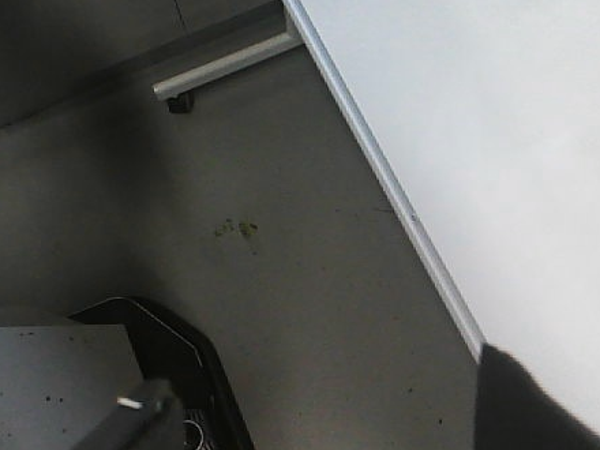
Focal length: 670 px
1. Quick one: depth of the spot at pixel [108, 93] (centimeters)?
Somewhere near 127.4 centimeters.
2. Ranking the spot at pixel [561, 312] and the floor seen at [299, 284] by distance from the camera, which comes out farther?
The floor seen at [299, 284] is deeper.
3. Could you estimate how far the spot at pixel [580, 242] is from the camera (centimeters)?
Close to 38.9 centimeters.
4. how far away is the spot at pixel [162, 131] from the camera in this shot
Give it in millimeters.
I'd say 1256 millimeters.
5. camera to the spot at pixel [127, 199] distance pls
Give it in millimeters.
Around 1216 millimeters.
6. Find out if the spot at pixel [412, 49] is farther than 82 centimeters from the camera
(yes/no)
No.
